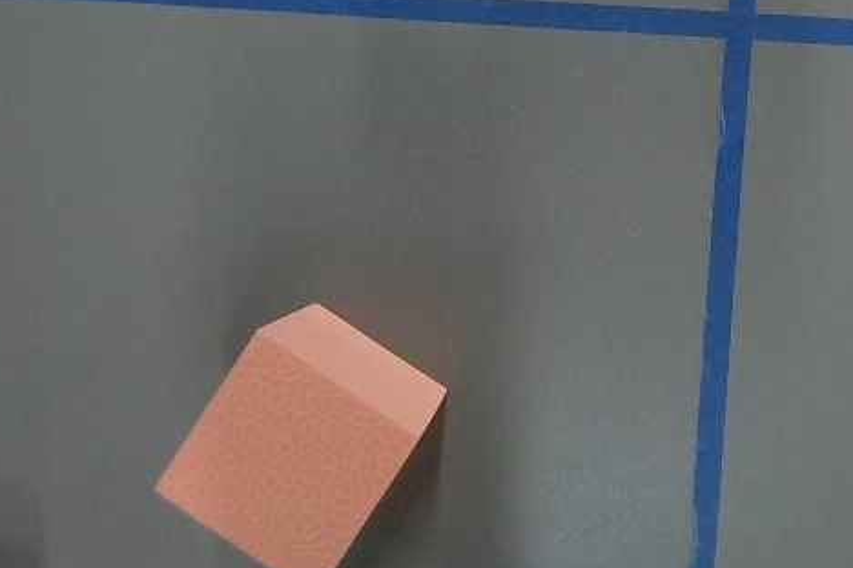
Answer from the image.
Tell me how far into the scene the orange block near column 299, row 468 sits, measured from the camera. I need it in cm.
25.1 centimetres
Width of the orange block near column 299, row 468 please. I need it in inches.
2.3 inches
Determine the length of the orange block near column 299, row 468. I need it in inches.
3.3 inches
